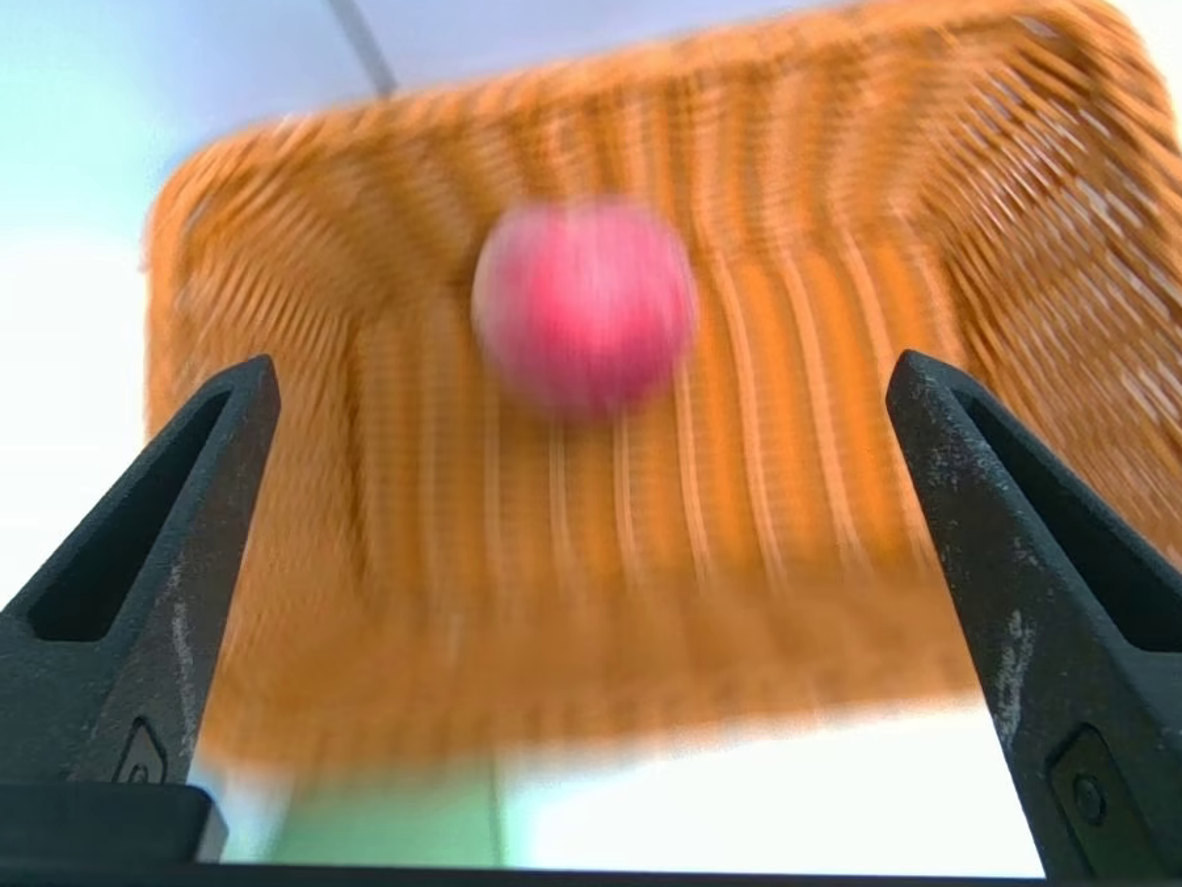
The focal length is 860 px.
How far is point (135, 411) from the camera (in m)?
0.37
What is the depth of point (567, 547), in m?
0.31
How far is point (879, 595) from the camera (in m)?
0.26
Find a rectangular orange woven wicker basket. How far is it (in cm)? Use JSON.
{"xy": [653, 576], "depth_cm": 29.8}
